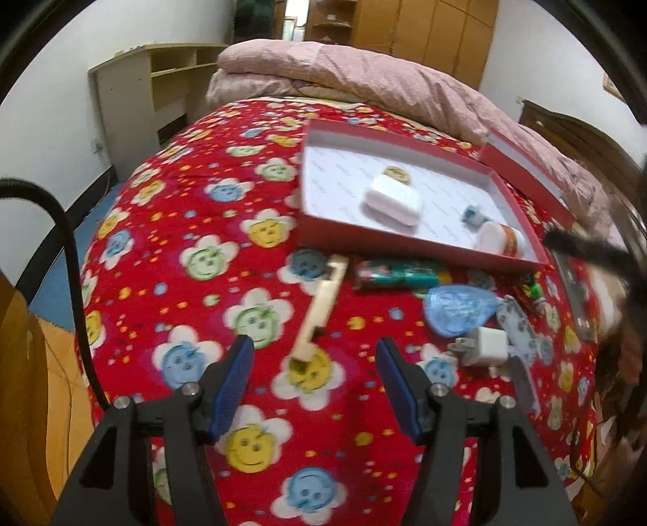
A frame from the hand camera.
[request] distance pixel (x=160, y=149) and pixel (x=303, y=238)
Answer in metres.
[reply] 1.260 metres
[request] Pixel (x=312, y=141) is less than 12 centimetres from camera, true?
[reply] No
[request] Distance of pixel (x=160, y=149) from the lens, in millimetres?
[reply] 963 millimetres
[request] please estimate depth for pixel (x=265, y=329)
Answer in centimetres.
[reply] 14.8 centimetres
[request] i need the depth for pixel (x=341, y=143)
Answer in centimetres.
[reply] 26.7 centimetres
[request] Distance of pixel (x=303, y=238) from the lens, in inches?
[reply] 6.8 inches
